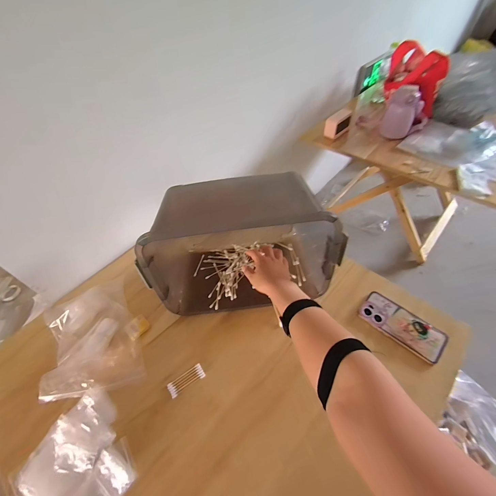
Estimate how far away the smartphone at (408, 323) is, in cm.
53.3
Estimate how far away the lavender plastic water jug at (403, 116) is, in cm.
100.3
